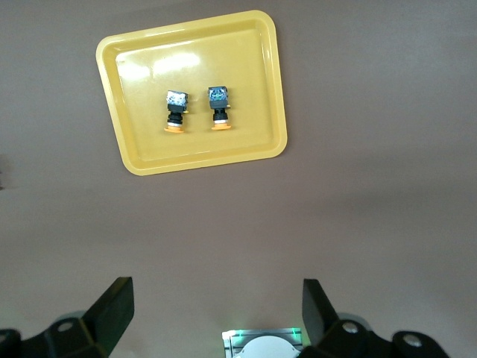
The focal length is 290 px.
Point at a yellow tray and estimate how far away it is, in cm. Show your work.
Location: (229, 50)
Edge pixels: (109, 109), (280, 80)
Size in pixels = √((280 - 109)² + (109 - 80)²) = 173 px
Actual size ≈ 33.2 cm
Depth = focal length × actual size / size in pixels = 290 × 33.2 / 173 = 55.7 cm
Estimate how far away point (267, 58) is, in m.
0.534
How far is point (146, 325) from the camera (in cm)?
70.6
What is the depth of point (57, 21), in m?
0.544
